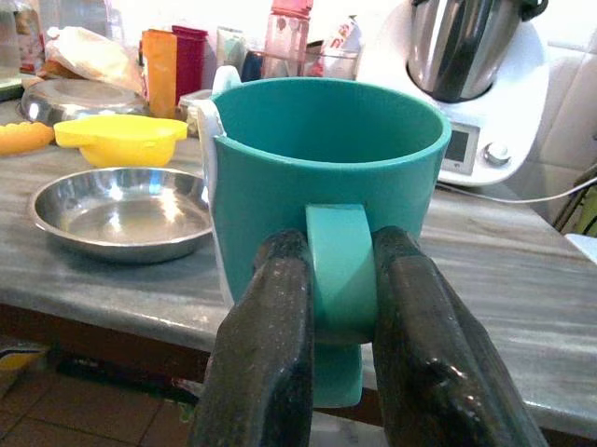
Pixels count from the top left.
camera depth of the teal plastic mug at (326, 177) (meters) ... 0.09
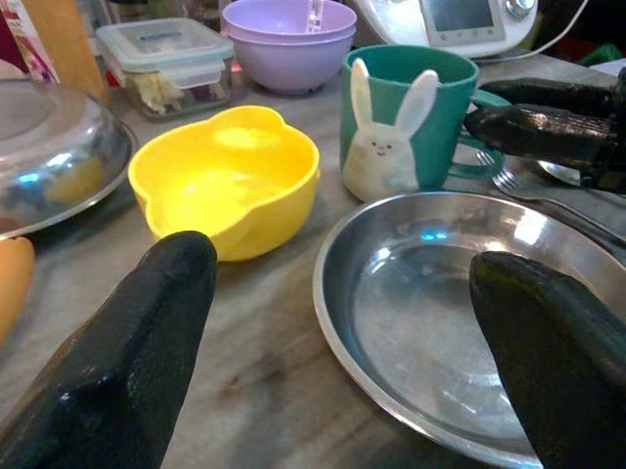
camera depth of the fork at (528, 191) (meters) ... 0.29
